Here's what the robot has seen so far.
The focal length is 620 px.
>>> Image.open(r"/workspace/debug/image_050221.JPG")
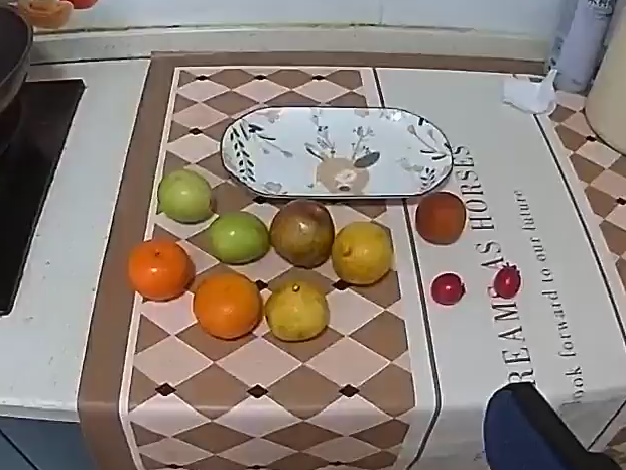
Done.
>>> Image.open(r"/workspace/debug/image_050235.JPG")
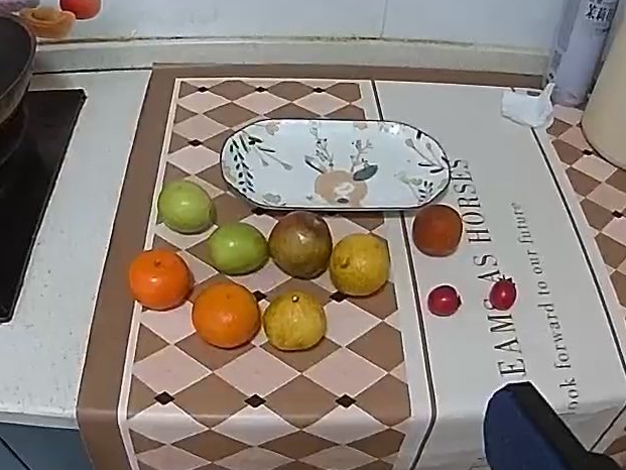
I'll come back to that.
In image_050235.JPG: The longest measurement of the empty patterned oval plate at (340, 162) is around 277 millimetres.
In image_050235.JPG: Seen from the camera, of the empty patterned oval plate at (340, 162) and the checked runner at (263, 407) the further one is the empty patterned oval plate.
